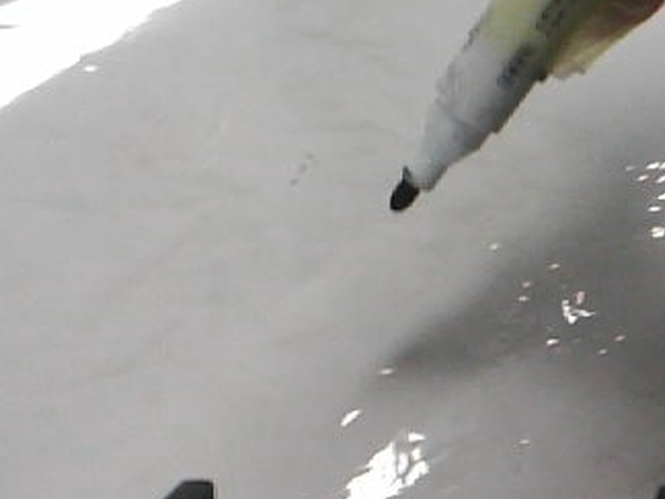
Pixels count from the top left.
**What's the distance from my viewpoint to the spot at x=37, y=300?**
The depth of the spot at x=37, y=300 is 22.2 cm.

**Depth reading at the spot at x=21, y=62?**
The distance between the lens and the spot at x=21, y=62 is 24.0 cm.

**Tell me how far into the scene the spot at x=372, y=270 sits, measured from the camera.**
The camera sees the spot at x=372, y=270 at a depth of 24.6 cm.

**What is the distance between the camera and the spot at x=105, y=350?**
The camera is separated from the spot at x=105, y=350 by 22.2 cm.

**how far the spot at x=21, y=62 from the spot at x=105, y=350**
Measured point to point, the spot at x=21, y=62 and the spot at x=105, y=350 are 7.0 cm apart.

